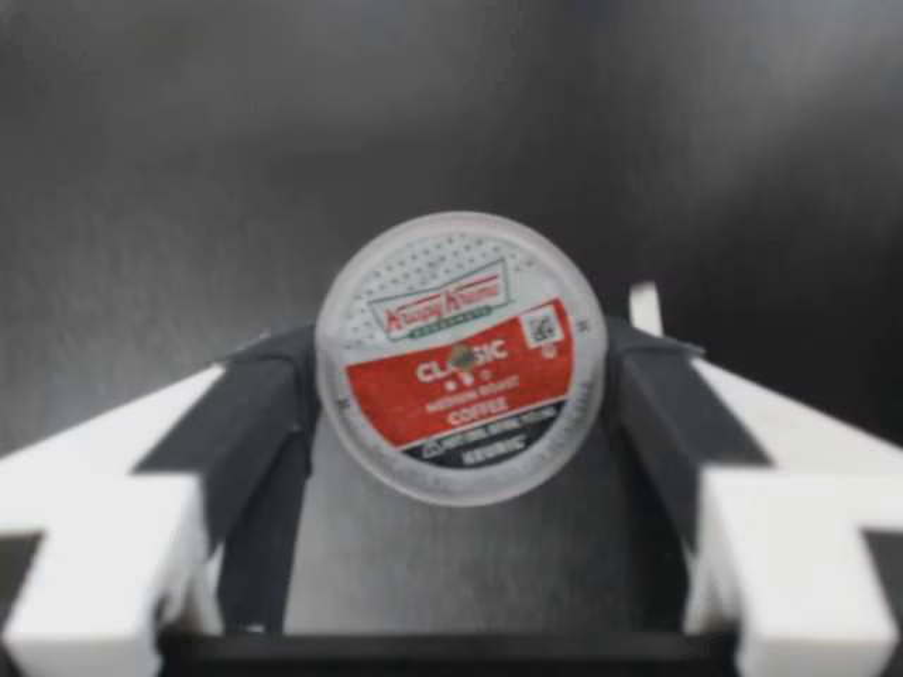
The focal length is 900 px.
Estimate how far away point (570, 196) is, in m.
0.35
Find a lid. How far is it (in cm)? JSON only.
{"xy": [462, 342], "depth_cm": 11.7}
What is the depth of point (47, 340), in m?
0.36
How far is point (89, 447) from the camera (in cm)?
7.7
